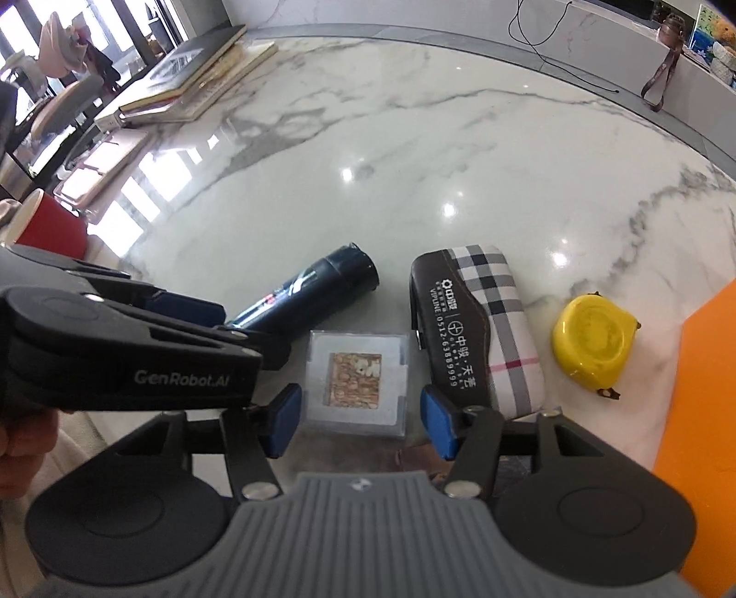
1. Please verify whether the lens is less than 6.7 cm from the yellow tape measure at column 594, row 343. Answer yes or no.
No
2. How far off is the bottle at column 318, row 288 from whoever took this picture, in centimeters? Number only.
18.8
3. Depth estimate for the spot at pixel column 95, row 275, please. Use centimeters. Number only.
12.8
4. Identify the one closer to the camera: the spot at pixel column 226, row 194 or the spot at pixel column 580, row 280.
spot at pixel column 580, row 280
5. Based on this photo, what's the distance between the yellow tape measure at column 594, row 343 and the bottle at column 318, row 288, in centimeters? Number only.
16.1
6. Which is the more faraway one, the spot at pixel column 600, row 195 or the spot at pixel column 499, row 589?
spot at pixel column 600, row 195
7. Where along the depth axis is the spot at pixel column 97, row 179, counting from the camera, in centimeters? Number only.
33.9
